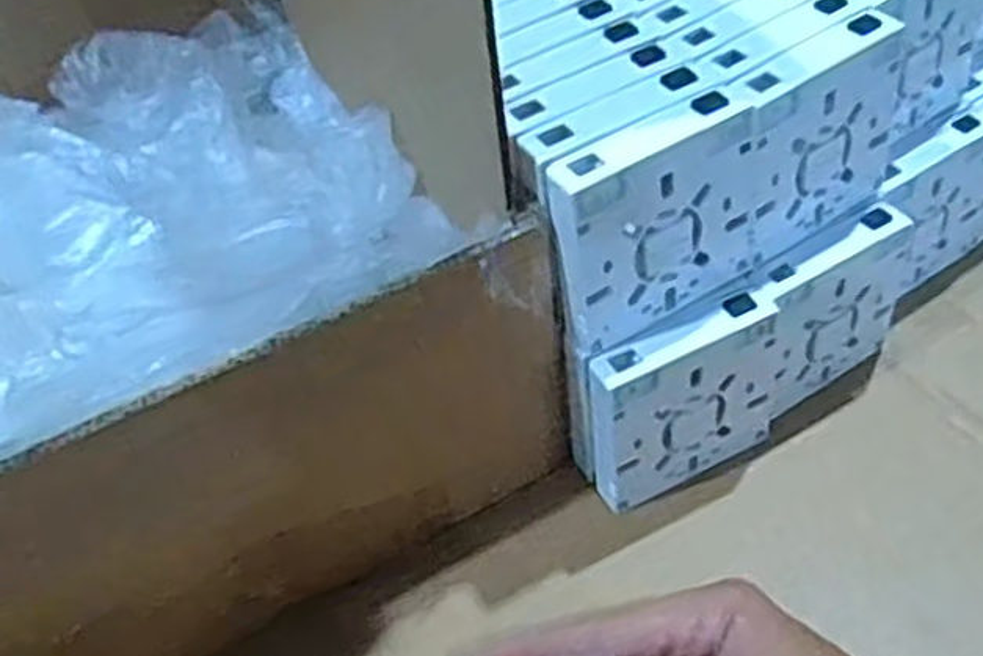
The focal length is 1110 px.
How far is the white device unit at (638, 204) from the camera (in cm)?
44.6
